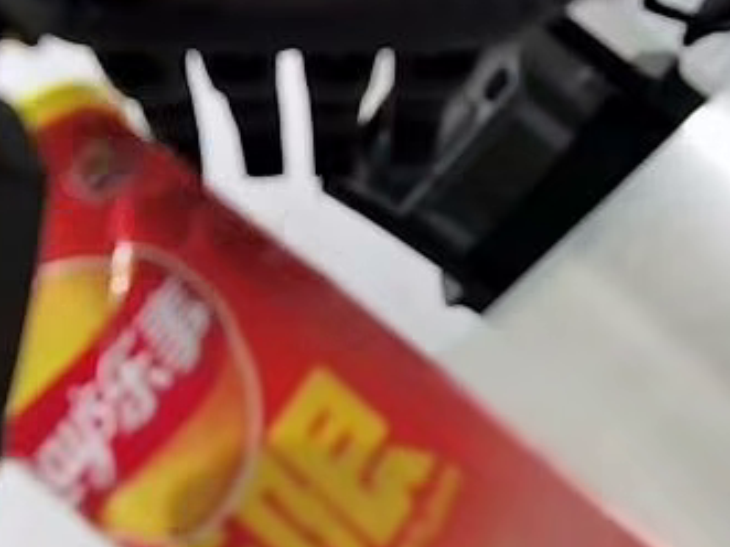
**Question:** Could you estimate how far the spot at (457, 36) is from the camera? (Unit: centimetres) Digits only.
**Answer:** 7.5

**Question:** How far does the spot at (488, 16) lie from the point of view of this shot? (Unit: centimetres) Digits only.
**Answer:** 7.0

**Question:** In three-dimensional space, how far apart are the spot at (20, 199) and the spot at (457, 36)? (Unit: centimetres) Digits only.
**Answer:** 5.1

**Question:** How far do you reckon the spot at (488, 16) is from the spot at (554, 5)? (Unit: centimetres) Digits only.
**Answer:** 0.7

